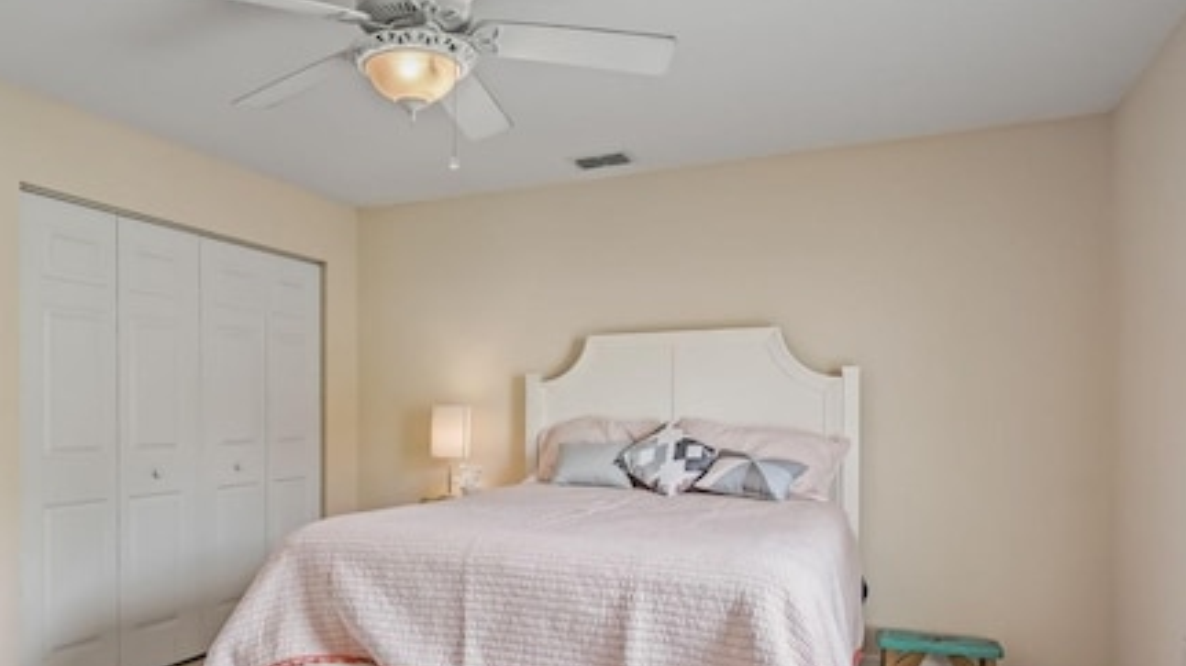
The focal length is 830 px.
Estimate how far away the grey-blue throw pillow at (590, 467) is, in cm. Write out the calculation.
Edges: (550, 478), (631, 483)
Physical size ≈ 35.9 cm
Size in pixels = √((631 - 550)² + (483 - 478)²) = 81 px
Depth = focal length × physical size / size in pixels = 830 × 35.9 / 81 = 367.9 cm
